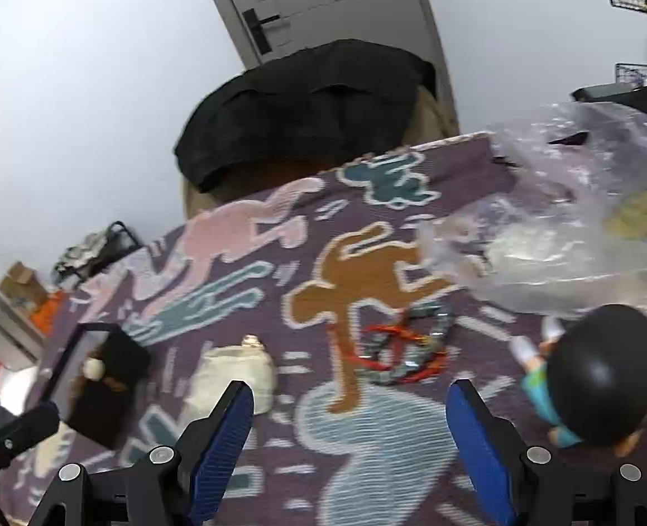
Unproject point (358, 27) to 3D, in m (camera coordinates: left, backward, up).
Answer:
(-0.135, -1.297, 1.085)

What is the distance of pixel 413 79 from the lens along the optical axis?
1.742ft

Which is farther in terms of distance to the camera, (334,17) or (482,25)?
(334,17)

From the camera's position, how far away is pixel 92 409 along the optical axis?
0.25 m

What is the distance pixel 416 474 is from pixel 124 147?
190.2cm

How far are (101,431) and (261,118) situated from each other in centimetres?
54.1

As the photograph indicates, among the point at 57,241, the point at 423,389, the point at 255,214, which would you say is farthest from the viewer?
the point at 57,241

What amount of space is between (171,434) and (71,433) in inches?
7.44

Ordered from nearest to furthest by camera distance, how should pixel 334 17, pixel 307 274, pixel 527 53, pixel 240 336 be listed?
pixel 240 336 → pixel 307 274 → pixel 527 53 → pixel 334 17

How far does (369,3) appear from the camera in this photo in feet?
4.01

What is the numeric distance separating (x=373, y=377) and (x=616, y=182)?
0.23m

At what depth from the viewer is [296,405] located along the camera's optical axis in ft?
0.75

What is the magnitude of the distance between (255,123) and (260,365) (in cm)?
47.4

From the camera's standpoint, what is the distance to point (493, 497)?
6.1 cm

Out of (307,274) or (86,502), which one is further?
(307,274)

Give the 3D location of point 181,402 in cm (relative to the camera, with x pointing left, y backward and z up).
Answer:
(12.9, -26.9, -12.0)

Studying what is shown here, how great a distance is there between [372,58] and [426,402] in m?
0.56

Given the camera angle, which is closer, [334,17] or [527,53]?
[527,53]

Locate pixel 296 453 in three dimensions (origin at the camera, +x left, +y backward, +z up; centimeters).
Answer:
(1.9, -20.0, -12.3)

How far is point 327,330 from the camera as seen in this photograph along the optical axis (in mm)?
269

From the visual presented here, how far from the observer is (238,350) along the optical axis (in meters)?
0.26

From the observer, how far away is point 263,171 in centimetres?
62.5

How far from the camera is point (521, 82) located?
2.809 ft
